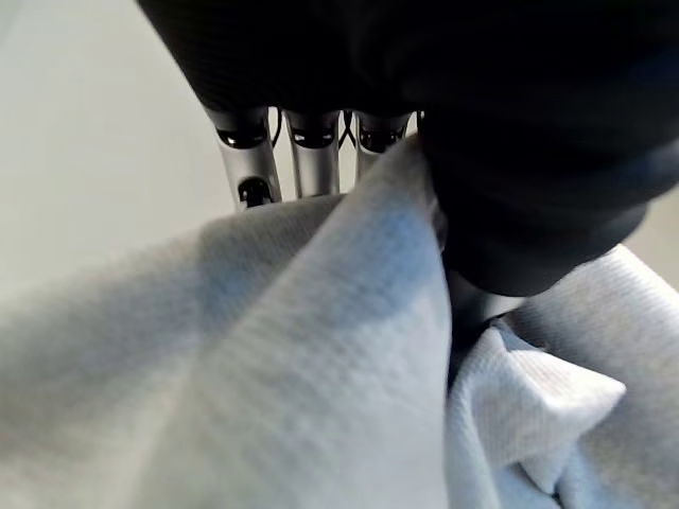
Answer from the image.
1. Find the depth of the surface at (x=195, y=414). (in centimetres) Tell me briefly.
6.5 cm from the camera.
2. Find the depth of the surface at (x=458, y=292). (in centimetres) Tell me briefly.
9.4 cm from the camera.
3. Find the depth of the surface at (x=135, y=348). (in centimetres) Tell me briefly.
9.0 cm from the camera.
